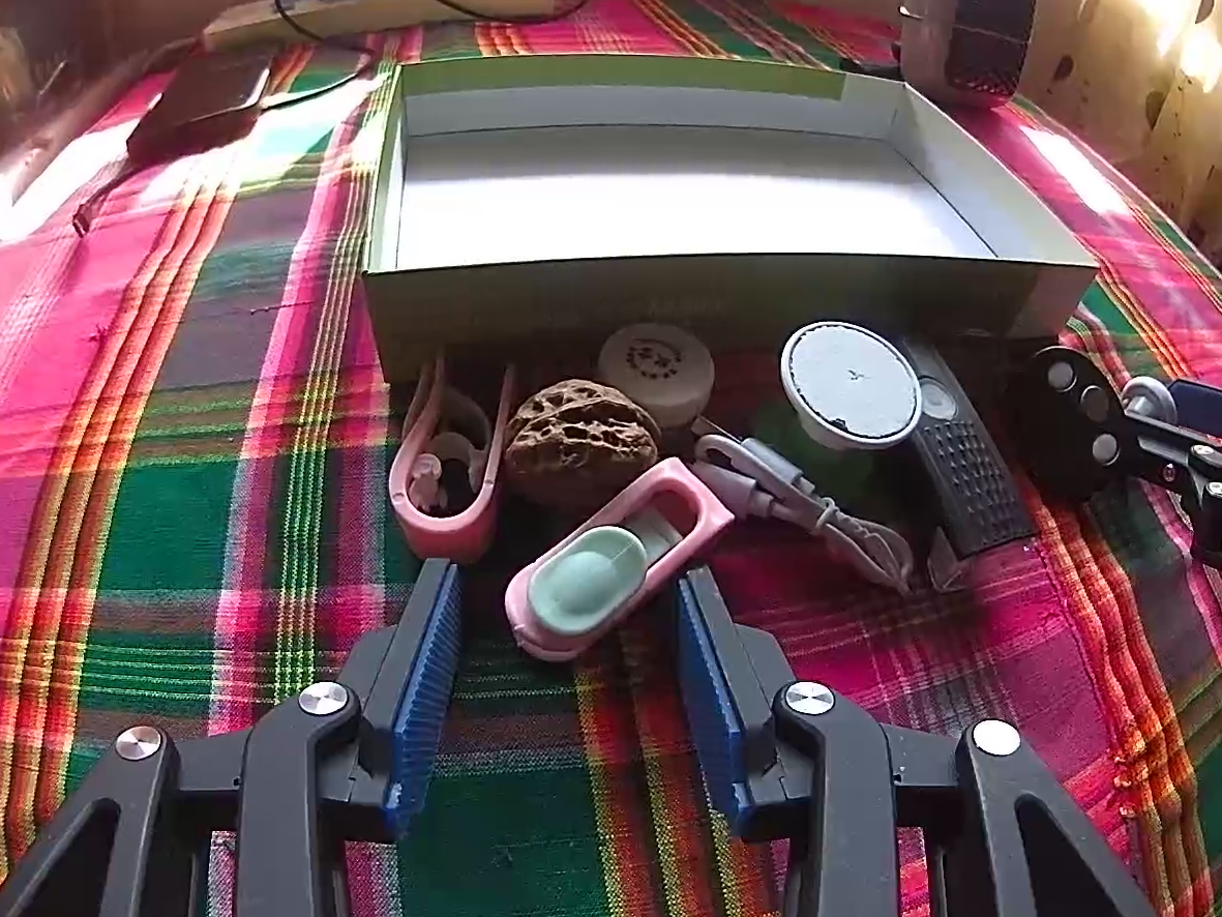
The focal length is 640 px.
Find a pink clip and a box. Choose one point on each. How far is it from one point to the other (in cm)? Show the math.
Pink clip: pixel (666, 516), depth ~ 12.1 cm
Box: pixel (592, 195), depth ~ 22.1 cm
Difference in the image plane ~ 10.0 cm
Depth difference = 22.1 - 12.1 = 10.0 cm
Total distance = sqrt(difference in the image plane**2 + depth difference**2) = sqrt(10.0**2 + 10.0**2) = 14.1 cm
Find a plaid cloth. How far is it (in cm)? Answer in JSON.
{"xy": [120, 507], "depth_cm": 13.4}
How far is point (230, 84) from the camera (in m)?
0.282
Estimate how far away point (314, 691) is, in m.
0.077
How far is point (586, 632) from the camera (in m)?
0.104
